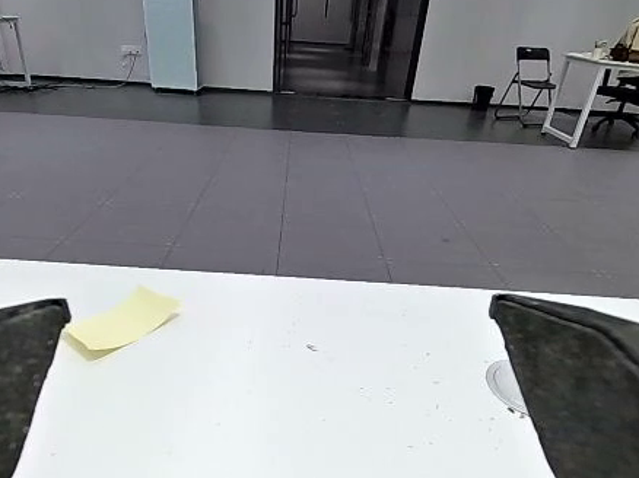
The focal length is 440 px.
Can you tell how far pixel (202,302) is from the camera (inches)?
About 15.8 in.
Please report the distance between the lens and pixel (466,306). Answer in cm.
The camera is 42.9 cm from pixel (466,306).
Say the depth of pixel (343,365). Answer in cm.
Depth: 34.0 cm.
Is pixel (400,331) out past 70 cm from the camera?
no
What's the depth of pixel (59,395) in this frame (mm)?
I'd say 288 mm.
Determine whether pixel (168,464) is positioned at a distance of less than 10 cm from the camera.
no
